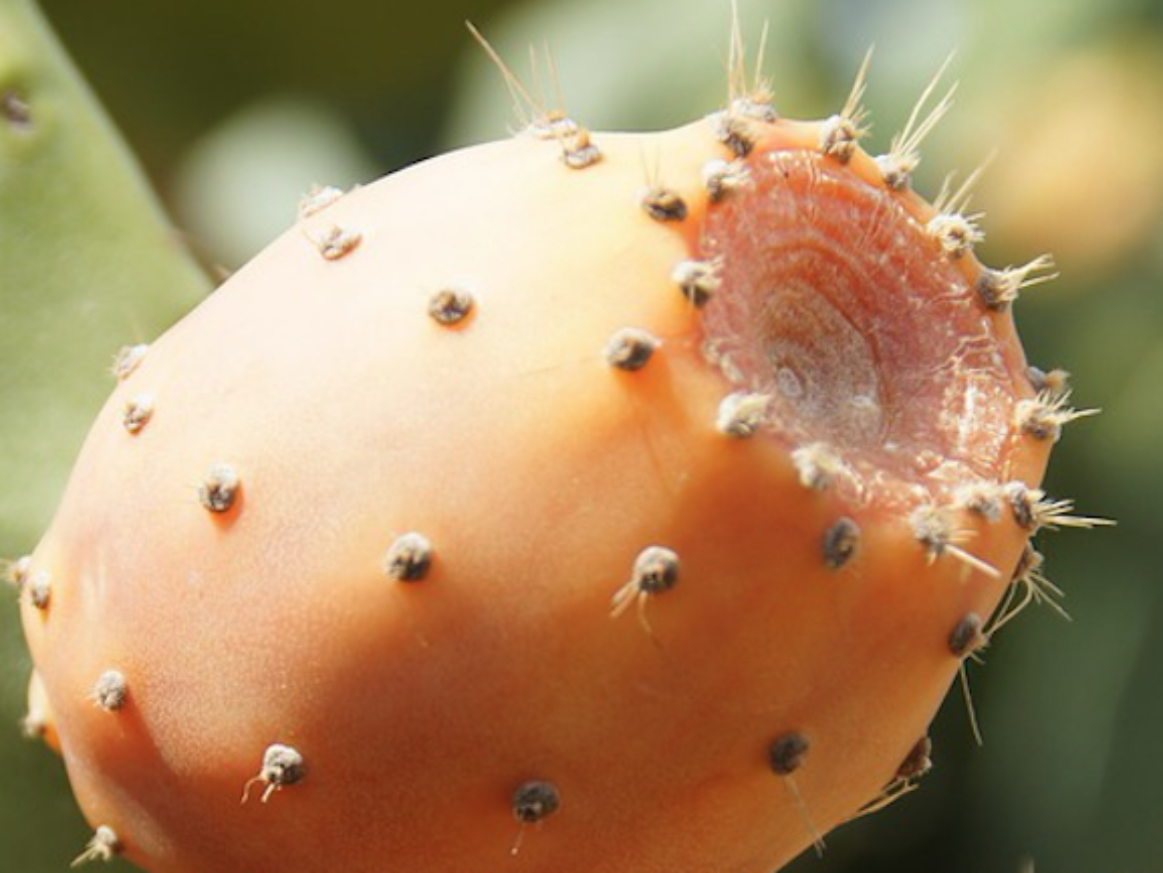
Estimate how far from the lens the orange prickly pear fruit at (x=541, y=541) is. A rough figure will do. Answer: 250 millimeters
